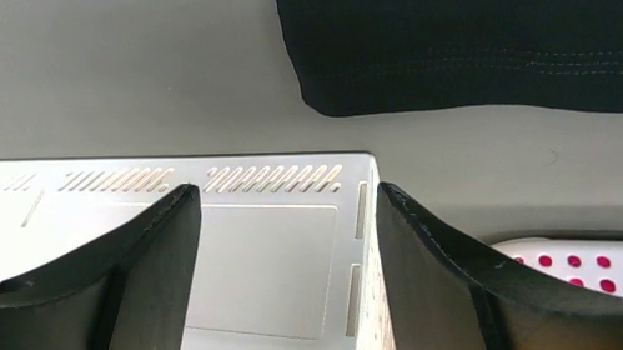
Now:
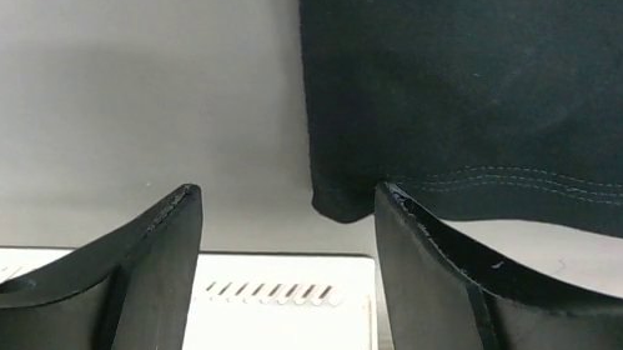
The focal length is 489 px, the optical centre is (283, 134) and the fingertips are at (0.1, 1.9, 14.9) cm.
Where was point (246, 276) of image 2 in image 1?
[252, 174]
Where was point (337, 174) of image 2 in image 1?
[316, 67]
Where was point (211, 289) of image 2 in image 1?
[221, 189]
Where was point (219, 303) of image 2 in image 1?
[228, 198]
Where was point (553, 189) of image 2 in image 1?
[515, 66]
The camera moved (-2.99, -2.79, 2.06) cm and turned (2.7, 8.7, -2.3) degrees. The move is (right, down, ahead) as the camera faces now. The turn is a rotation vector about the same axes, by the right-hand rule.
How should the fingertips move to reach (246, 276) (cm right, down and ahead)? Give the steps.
Same point in image 1: (252, 174)
Lens distortion: small
Without the rotation = (252, 174) rotated by (-2.7, -8.7, 2.3) degrees = (174, 196)
Parallax in y = 196 - 276 = -80 px
Pixels from centre = 196 - 134 = 62 px
Depth = (focal length * move down - pixels from centre * move ahead) / parallax = (489 * (-2.79) - 62 * 2.06) / (-80) = (-1364.31 - 127.72) / (-80) = -1492.03 / (-80) = 18.7 cm
Right of the camera = (x - centre x) * depth / focal length = (246 - 283) * 18.7 / 489 = -1.4 cm
Down from the camera = (y - centre y) * depth / focal length = (276 - 134) * 18.7 / 489 = 5.4 cm
Offset = (right, down, depth) - fingertips = (-1.4, 5.4, 18.7) - (0.1, 1.9, 14.9) = (-1.5, 3.5, 3.8) cm
Would the fingertips close on that exact spot? no
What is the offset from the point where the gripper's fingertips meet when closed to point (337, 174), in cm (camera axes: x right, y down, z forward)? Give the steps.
Same point in image 1: (316, 67)
Lens distortion: small
Without the rotation = (316, 67) rotated by (-2.7, -8.7, 2.3) degrees = (244, 90)
Parallax in x = 244 - 337 = -93 px
Pixels from centre = 244 - 283 = -39 px
Depth = (focal length * move right - pixels from centre * move ahead) / parallax = (489 * (-2.99) - (-39) * 2.06) / (-93) = (-1462.11 - (-80.34)) / (-93) = -1381.77 / (-93) = 14.9 cm
Right of the camera = (x - centre x) * depth / focal length = (337 - 283) * 14.9 / 489 = 1.6 cm
Down from the camera = (y - centre y) * depth / focal length = (174 - 134) * 14.9 / 489 = 1.2 cm
Offset = (right, down, depth) - fingertips = (1.6, 1.2, 14.9) - (0.1, 1.9, 14.9) = (1.5, -0.7, 0.0) cm
Would the fingertips close on that exact spot? yes
